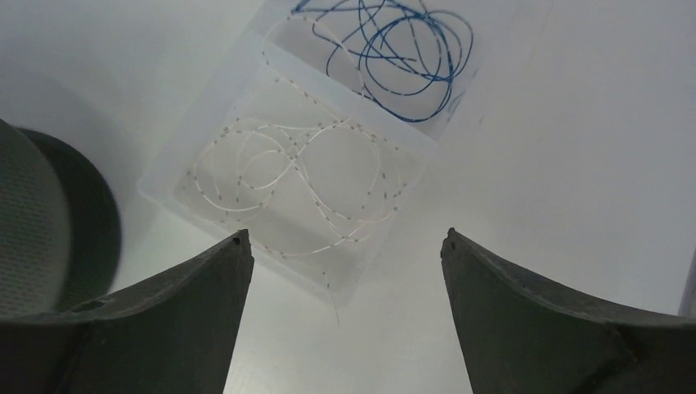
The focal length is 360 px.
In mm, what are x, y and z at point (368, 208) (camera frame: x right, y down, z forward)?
(16, 10, 315)

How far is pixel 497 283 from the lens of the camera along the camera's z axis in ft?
0.31

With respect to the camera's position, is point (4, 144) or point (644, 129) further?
point (644, 129)

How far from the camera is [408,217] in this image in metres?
0.32

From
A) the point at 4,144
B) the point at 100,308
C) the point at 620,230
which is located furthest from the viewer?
the point at 620,230

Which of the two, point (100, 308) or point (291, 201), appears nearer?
point (100, 308)

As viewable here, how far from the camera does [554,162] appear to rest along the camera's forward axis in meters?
0.34

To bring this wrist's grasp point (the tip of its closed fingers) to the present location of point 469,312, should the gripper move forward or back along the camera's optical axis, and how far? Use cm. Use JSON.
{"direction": "back", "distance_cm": 3.3}

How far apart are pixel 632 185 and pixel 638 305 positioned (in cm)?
11.5

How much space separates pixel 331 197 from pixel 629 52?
343 millimetres

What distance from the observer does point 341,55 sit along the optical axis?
12.94 inches

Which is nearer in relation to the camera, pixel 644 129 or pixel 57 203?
pixel 57 203

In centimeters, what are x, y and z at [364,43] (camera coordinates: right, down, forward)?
(1.3, -14.5, 33.1)

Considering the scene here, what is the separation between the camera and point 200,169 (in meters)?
0.30

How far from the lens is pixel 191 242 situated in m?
0.30

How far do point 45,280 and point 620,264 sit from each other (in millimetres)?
467

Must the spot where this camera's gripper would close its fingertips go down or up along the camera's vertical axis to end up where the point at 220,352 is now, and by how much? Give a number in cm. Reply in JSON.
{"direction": "down", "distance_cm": 3.2}

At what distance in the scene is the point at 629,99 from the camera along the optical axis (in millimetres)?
354

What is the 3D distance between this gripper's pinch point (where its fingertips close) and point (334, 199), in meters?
0.17

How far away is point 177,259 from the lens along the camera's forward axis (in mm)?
295

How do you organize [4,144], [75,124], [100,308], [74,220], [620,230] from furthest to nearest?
[620,230], [75,124], [74,220], [4,144], [100,308]

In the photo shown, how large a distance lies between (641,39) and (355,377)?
43.9 centimetres

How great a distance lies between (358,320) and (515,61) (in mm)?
288

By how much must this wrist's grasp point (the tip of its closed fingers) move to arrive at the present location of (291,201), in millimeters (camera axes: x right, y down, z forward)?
(-50, -13, 160)

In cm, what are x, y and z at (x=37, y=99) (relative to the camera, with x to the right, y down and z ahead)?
(-26.7, -8.3, 29.8)

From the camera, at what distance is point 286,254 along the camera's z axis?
11.97 inches

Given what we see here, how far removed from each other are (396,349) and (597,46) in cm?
36.0
